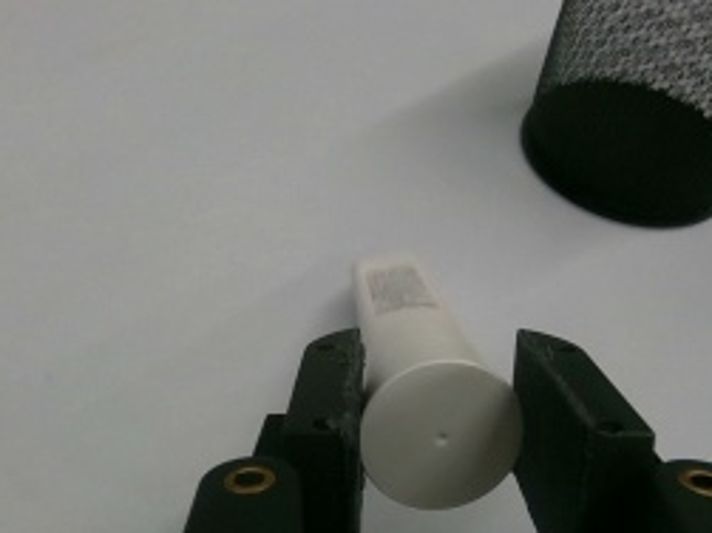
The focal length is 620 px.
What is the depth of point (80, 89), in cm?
24.3
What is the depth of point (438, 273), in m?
0.198
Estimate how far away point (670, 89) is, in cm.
17.9
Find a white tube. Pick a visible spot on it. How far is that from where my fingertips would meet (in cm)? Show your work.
Where the fingertips would meet: pixel (438, 381), depth ≈ 11.4 cm
White tube: pixel (429, 404), depth ≈ 9.5 cm
Ahead = object depth − fingertip depth = 9.5 − 11.4 = -1.9 cm
Right of the fingertips ≈ -0.3 cm
Down from the fingertips ≈ 0.2 cm
Straight-line distance = √(ahead² + right² + down²) = √((-1.9)² + (-0.3)² + 0.2²) = 1.9 cm
